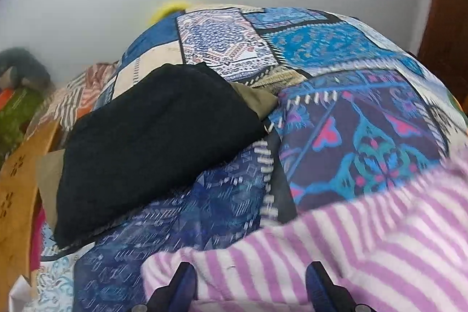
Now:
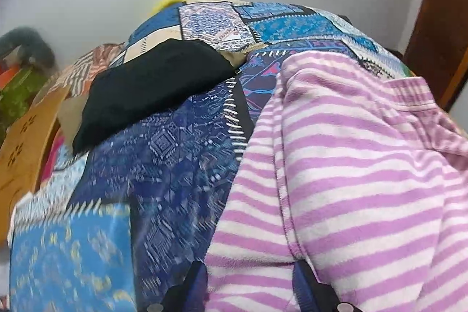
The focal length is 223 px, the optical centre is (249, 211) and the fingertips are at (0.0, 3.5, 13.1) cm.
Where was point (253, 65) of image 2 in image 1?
[297, 127]
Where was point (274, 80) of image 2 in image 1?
[336, 160]
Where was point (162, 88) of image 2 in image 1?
[156, 167]
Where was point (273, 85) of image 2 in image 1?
[333, 170]
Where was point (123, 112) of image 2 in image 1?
[105, 208]
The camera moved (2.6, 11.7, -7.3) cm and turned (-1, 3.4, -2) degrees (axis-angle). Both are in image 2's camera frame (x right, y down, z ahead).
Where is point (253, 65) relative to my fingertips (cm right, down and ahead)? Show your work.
In image 1: (297, 127)
Lens distortion: too large to triangulate
Depth ≈ 24.1 cm
Right of the camera ≈ 0.5 cm
Down from the camera ≈ -18.7 cm
From the fingertips = (right, down, depth) - fingertips = (0.5, -18.7, 24.1) - (0.0, 3.5, 13.1) = (0.5, -22.2, 11.0) cm
Between the fingers? no
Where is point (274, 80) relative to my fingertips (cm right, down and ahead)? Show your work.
In image 1: (336, 160)
Lens distortion: too large to triangulate
Depth ≈ 23.5 cm
Right of the camera ≈ 3.1 cm
Down from the camera ≈ -15.9 cm
From the fingertips = (right, down, depth) - fingertips = (3.1, -15.9, 23.5) - (0.0, 3.5, 13.1) = (3.1, -19.4, 10.4) cm
Between the fingers? no
